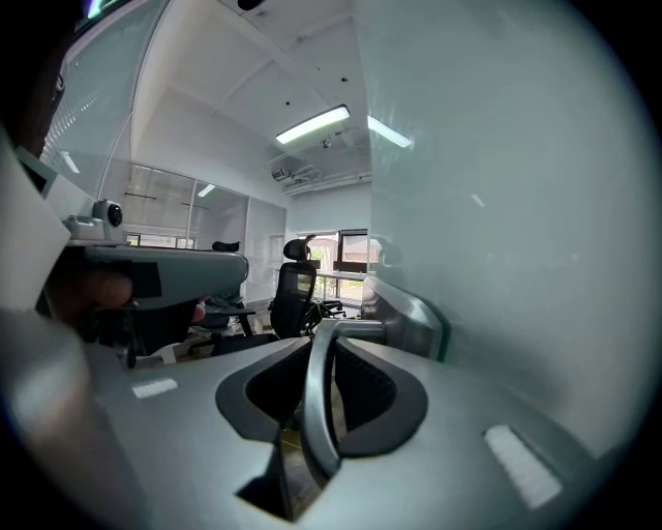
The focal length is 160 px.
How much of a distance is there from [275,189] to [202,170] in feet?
6.303

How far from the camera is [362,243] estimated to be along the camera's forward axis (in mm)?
3585

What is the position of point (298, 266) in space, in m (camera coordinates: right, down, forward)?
(-0.192, 0.029, 0.985)

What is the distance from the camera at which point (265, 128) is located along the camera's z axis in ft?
8.619

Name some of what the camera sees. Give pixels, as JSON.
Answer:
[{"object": "lever", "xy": [319, 399]}, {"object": "glass", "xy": [506, 206]}]

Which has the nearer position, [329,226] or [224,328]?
[224,328]

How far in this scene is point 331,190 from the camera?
12.489ft

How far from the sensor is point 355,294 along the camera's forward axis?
3.644m

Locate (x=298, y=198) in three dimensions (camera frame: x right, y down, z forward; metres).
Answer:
(-0.873, -1.851, 4.316)

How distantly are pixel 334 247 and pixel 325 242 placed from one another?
311 millimetres

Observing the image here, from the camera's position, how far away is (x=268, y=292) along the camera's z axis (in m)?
3.944

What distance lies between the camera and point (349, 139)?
9.155 feet

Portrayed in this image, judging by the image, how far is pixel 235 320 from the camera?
4.355ft

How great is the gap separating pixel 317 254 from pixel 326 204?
53.08 inches

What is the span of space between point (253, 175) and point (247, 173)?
0.575 ft

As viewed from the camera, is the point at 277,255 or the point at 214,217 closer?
the point at 214,217

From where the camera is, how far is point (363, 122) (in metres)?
2.344

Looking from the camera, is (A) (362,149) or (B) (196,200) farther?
(A) (362,149)
